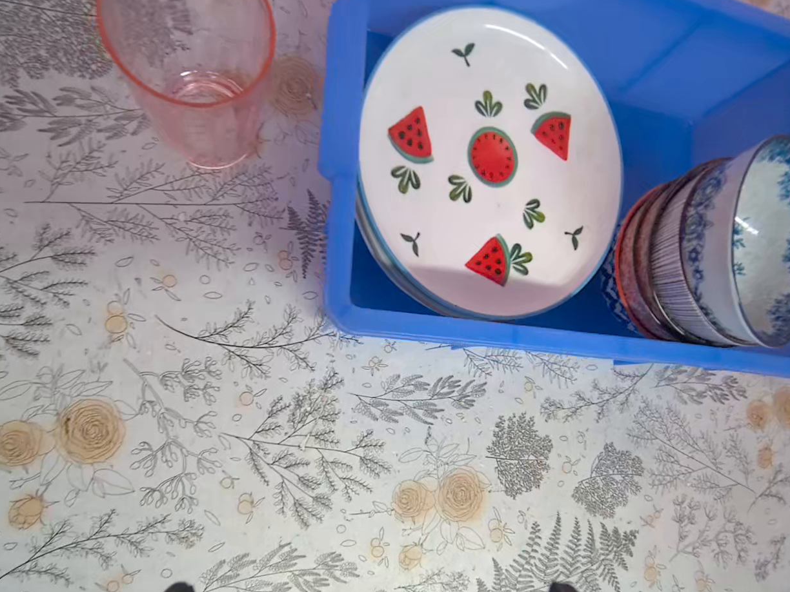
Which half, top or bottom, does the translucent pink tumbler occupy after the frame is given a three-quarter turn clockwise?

Bottom.

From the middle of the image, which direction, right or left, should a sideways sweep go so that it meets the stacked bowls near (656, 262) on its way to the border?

Right.

